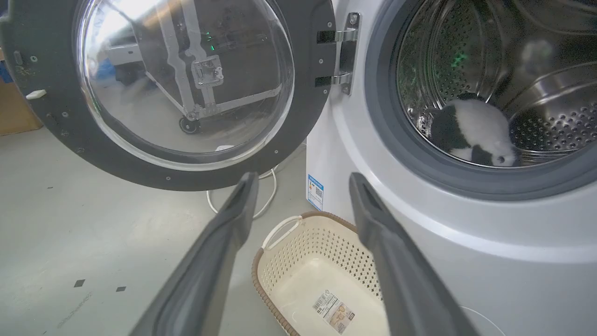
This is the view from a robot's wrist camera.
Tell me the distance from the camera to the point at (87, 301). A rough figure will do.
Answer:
21in
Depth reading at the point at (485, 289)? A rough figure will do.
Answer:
14in
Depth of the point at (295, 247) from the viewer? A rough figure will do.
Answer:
22in
